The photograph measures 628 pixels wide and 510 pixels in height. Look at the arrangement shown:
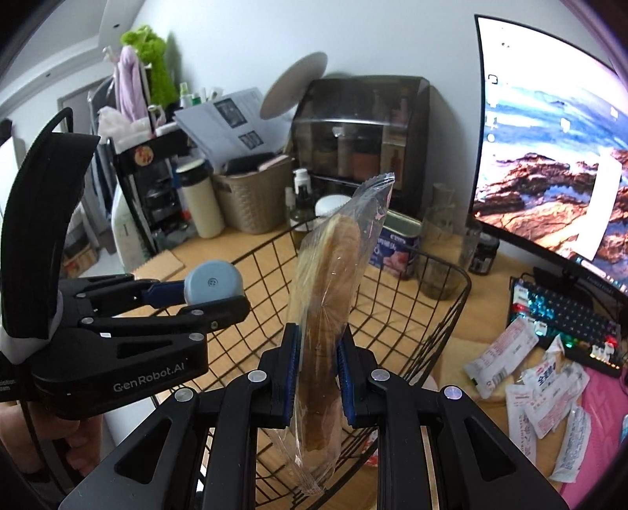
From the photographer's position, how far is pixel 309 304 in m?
0.10

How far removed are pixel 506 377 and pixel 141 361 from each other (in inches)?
13.05

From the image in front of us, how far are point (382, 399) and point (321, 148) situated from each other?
44.8 cm

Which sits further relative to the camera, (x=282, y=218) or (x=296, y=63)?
(x=282, y=218)

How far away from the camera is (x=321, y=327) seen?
99 millimetres

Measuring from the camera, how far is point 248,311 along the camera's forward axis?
0.527ft

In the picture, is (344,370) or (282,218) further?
(282,218)

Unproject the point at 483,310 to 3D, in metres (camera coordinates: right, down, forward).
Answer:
(0.265, 0.072, 0.303)

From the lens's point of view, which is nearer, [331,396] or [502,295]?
[331,396]

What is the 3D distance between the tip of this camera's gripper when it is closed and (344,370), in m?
0.05

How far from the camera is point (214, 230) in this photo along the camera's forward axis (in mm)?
529

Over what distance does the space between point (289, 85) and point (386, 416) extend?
51.5cm

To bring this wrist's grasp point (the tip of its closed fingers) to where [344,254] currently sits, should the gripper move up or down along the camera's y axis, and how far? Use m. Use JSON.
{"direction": "up", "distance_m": 0.040}

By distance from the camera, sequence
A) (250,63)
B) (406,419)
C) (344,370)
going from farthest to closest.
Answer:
(250,63)
(344,370)
(406,419)

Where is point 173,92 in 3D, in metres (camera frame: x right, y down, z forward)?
(-0.715, -0.876, 0.852)

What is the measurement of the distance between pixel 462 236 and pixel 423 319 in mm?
127

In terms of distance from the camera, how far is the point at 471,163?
0.38 metres

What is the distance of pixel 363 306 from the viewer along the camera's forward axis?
0.34 meters

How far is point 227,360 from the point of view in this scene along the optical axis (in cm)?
28.4

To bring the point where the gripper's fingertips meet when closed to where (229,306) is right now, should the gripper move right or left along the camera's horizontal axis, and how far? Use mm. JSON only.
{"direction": "left", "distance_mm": 54}

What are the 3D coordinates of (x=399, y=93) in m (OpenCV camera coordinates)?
(0.147, -0.290, 0.319)

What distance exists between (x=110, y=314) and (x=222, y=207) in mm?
452

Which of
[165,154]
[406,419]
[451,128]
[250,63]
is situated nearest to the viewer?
[406,419]

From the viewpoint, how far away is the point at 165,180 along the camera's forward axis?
90.5 cm

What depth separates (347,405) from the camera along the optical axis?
6.9cm

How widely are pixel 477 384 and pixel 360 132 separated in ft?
1.33

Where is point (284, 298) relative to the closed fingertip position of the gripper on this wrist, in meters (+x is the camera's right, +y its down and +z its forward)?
(-0.045, 0.017, 0.239)
